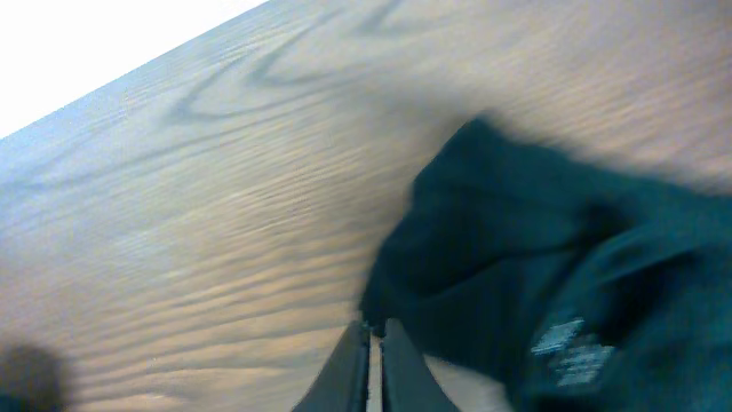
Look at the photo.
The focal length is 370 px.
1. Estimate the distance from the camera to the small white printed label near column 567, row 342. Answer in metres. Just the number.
0.187
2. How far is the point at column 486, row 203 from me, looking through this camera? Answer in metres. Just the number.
0.224
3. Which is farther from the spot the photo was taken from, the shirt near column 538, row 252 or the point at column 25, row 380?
point at column 25, row 380
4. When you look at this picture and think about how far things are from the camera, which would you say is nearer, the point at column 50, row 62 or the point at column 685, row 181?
point at column 685, row 181
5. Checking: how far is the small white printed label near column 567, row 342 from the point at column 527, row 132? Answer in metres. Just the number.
0.127
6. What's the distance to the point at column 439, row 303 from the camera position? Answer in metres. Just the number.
0.212
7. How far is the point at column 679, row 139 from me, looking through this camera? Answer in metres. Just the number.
0.209
